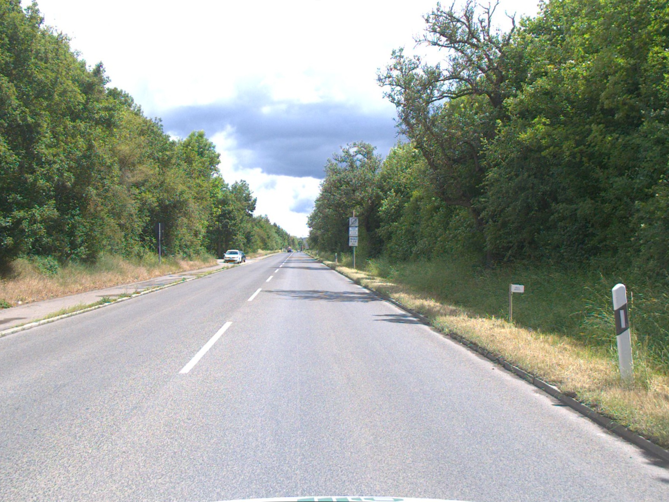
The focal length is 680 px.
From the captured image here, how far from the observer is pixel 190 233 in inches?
2323

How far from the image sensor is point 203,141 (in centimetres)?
6180

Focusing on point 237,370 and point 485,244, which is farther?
point 485,244

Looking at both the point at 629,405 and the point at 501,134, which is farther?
the point at 501,134

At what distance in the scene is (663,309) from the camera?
10109 mm

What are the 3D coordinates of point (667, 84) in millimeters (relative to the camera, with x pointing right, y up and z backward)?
(6661, 3184, -13701)

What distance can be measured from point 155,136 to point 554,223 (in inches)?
1341

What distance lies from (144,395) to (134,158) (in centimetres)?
3162

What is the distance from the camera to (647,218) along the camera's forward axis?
13.3 metres

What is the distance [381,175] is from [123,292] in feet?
97.1

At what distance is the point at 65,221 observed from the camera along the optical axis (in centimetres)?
2685

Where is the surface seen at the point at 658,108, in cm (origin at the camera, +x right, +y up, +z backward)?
(683, 285, -1443)

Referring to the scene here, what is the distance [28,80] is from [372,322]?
15.6 m

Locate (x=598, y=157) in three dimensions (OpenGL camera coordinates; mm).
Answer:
(6314, 2123, -16326)

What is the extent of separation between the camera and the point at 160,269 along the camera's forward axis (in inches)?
1590

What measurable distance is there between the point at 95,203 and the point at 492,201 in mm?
17871

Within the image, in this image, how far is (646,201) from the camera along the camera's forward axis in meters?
14.6

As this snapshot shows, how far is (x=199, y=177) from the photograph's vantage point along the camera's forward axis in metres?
60.0

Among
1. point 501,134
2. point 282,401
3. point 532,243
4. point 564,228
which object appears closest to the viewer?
point 282,401

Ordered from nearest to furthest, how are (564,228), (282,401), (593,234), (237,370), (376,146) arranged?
1. (282,401)
2. (237,370)
3. (593,234)
4. (564,228)
5. (376,146)

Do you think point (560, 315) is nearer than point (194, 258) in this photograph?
Yes

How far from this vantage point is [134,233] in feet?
131

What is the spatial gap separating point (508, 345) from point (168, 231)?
44317mm
